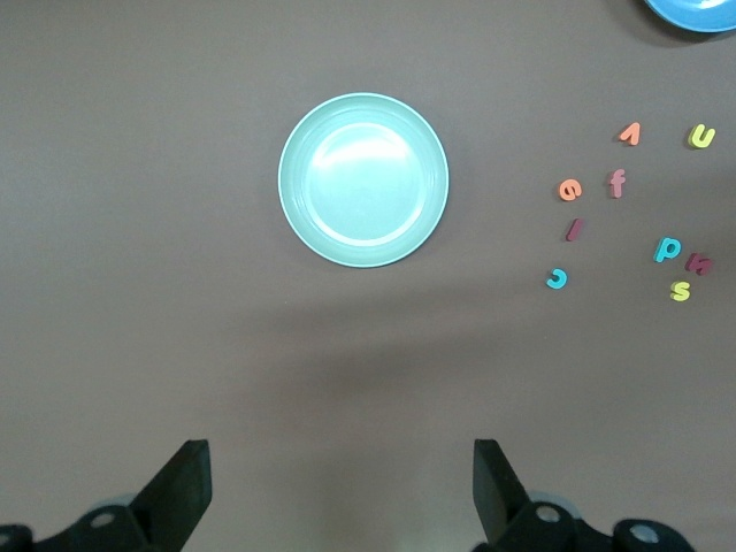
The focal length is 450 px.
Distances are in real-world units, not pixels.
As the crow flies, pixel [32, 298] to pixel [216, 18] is 417 mm.
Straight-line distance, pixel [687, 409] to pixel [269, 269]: 583 mm.
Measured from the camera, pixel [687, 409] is 593 mm away.
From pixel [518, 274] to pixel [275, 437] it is 386 mm.
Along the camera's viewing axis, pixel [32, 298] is 567 mm out.
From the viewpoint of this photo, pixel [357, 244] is 543 mm away.
